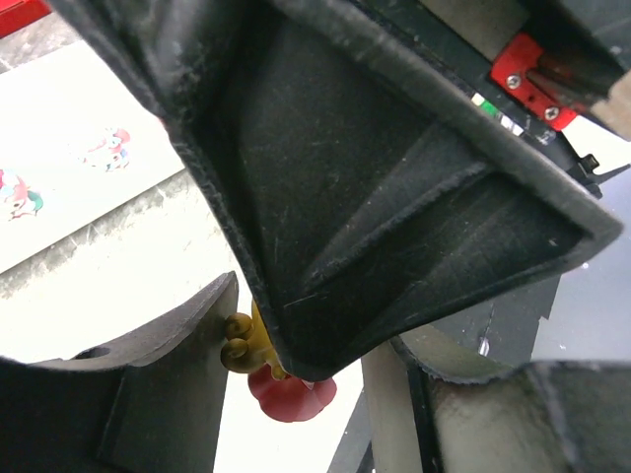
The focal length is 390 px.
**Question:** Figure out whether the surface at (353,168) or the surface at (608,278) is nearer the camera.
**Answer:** The surface at (353,168).

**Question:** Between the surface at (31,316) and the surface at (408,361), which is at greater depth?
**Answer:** The surface at (31,316).

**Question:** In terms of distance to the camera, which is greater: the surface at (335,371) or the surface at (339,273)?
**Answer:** The surface at (335,371).

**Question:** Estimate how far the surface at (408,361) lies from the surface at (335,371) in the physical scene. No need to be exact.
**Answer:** 3cm.

